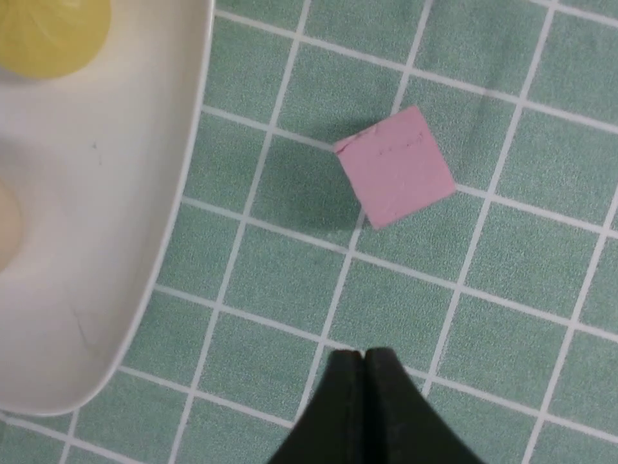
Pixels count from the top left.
The camera sees the surface at x=604, y=318 at a depth of twenty-four centimetres.
For the surface at x=383, y=356 versus the surface at x=9, y=289, closer to the camera is the surface at x=383, y=356.
The estimated depth of the surface at x=434, y=90 from the camera is twenty-five centimetres.
The 3D distance between the surface at x=604, y=318 and the surface at x=0, y=189 comes to twenty-six centimetres.
